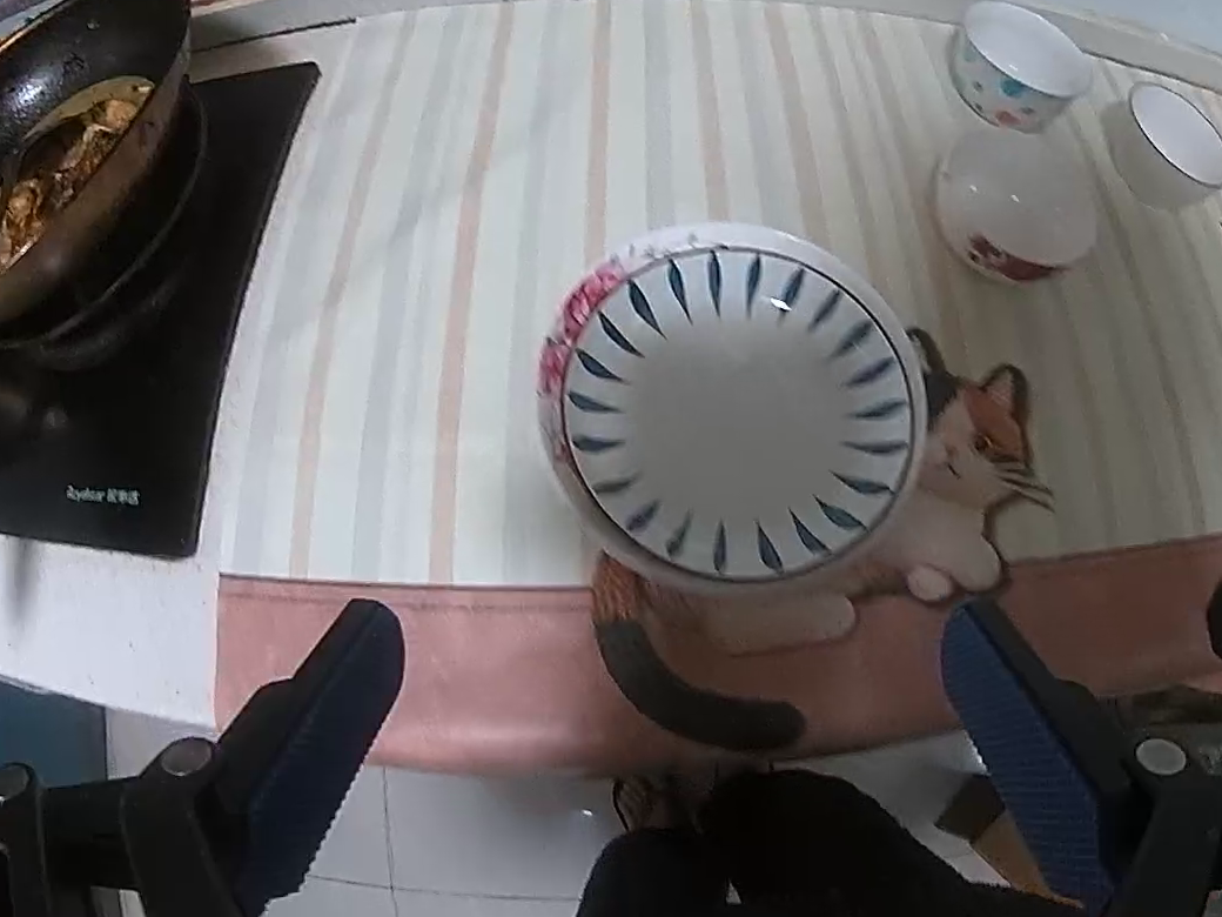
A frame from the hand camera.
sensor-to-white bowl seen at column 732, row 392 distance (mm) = 384
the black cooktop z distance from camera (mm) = 359
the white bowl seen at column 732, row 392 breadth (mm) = 199
